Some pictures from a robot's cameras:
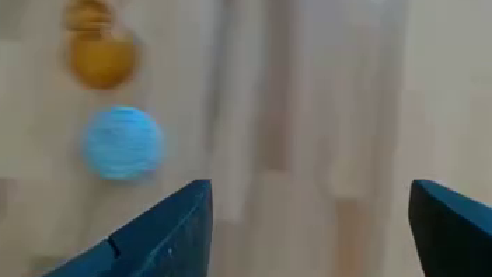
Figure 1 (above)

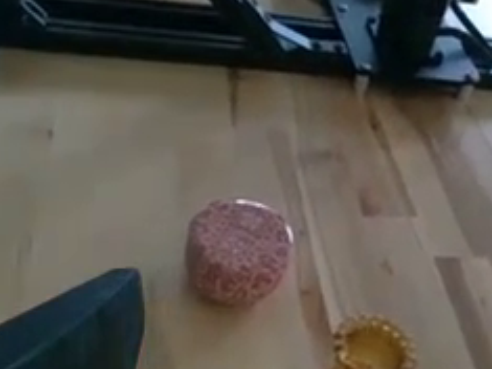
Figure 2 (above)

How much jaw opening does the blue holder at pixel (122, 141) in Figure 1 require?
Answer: around 6.7 centimeters
